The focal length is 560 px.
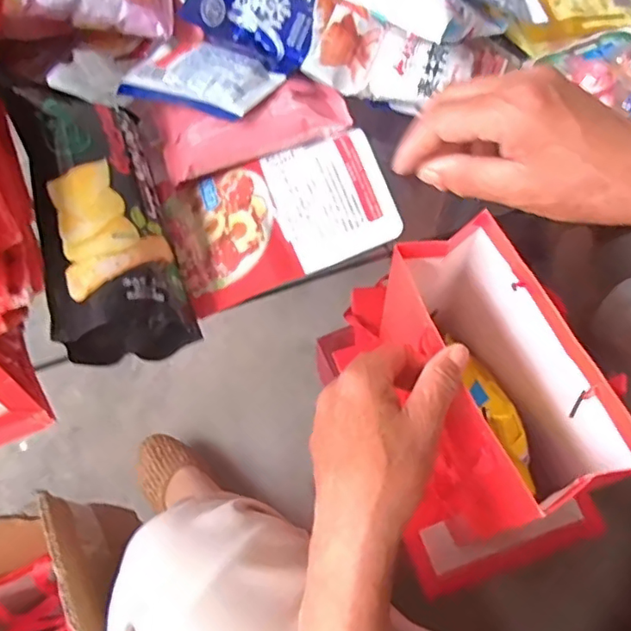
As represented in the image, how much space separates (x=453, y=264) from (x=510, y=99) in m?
0.21

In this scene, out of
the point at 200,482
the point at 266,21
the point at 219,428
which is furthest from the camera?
the point at 219,428

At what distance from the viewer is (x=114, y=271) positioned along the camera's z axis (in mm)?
313

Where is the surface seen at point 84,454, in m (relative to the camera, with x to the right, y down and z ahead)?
(-0.330, 0.199, 0.812)

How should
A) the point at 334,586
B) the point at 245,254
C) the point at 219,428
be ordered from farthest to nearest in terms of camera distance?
the point at 219,428
the point at 245,254
the point at 334,586

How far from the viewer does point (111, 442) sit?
32.47 inches

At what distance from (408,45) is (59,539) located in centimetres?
42.5

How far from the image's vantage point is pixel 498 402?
0.43 metres

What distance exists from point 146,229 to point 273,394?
527 mm

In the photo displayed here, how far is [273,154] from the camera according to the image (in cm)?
40.2

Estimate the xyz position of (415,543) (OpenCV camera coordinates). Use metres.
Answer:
(0.097, 0.220, 0.545)

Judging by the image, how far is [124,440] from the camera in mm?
827

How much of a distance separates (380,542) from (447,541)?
1.019 ft

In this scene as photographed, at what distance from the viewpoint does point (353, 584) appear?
0.26 meters

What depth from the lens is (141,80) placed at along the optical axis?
0.43 meters

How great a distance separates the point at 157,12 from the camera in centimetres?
44.6

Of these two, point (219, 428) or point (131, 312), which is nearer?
point (131, 312)

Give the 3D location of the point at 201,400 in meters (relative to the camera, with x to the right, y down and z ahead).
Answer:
(-0.171, 0.127, 0.847)

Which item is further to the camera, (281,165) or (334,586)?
(281,165)

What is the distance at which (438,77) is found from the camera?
41.2 centimetres

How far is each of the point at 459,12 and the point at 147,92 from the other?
23.3cm

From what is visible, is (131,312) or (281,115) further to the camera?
(281,115)

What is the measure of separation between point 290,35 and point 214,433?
0.56 metres
